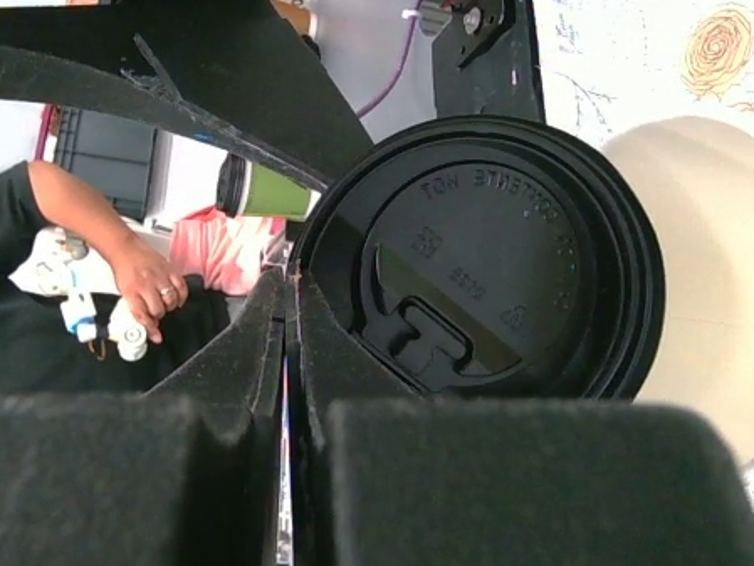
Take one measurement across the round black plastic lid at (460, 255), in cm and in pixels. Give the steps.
Physical size ≈ 7.9 cm
Endpoints: (296, 253), (660, 259)
Size in pixels = sqrt((660 - 296)^2 + (259 - 253)^2) = 364 px
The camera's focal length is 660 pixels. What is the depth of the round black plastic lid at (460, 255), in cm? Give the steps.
Distance = focal length * physical size / size in pixels = 660 * 7.9 / 364 = 14.3 cm
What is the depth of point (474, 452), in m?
0.03
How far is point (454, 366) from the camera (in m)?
0.15
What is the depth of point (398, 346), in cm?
15.4
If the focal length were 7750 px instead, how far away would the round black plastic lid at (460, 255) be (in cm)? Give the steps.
Distance = focal length * physical size / size in pixels = 7750 * 7.9 / 364 = 168.2 cm
